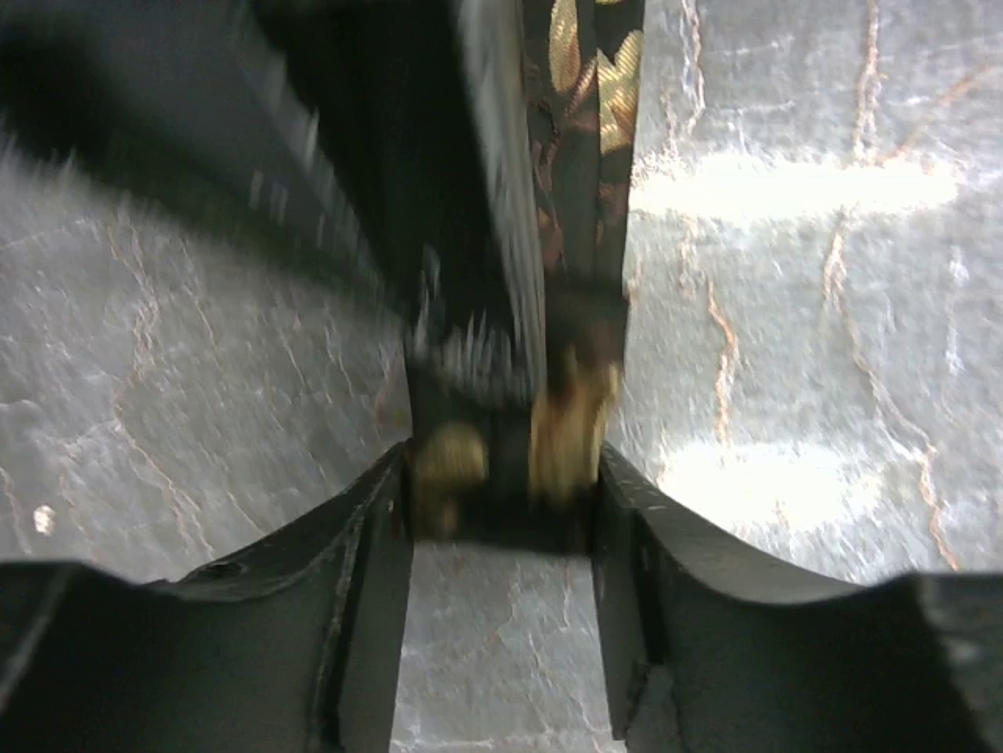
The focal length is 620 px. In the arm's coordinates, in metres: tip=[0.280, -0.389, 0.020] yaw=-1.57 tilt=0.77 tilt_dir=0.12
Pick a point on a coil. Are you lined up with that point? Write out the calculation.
Coil: pixel (549, 438)
Spot straight below the gripper: (503, 455)
Gap right in the picture ≈ 0.012 m
Gap up in the picture ≈ 0.009 m
Picture right, in the arm's axes = (cos(yaw), sin(yaw)) = (cos(-1.57), sin(-1.57)) = (0.001, -1.000)
Picture up, in the arm's axes = (-sin(yaw), cos(yaw)) = (1.000, 0.001)
Move = gap right × picture right + gap up × picture up = 0.012 × (0.001, -1.000) + 0.009 × (1.000, 0.001) = (0.009, -0.012) m
Target = tip + move = (0.280, -0.389) + (0.009, -0.012) = (0.289, -0.401) m
Distance to move = √(0.009² + (-0.012)²) = 0.015 m
Lined up (within 0.02 m)? 0.015 < 0.02, so yes
